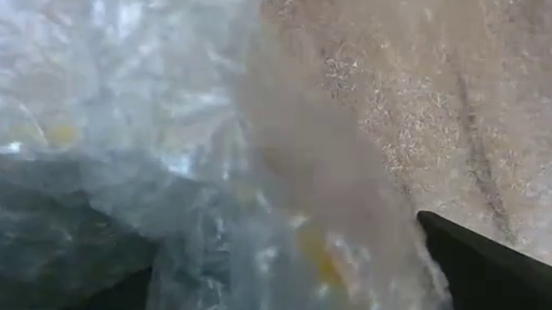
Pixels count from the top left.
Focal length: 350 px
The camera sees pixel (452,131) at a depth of 16.4 cm.
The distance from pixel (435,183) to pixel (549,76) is 7.9 cm.
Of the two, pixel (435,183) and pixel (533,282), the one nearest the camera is pixel (533,282).
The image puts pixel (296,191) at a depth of 15.5 cm.
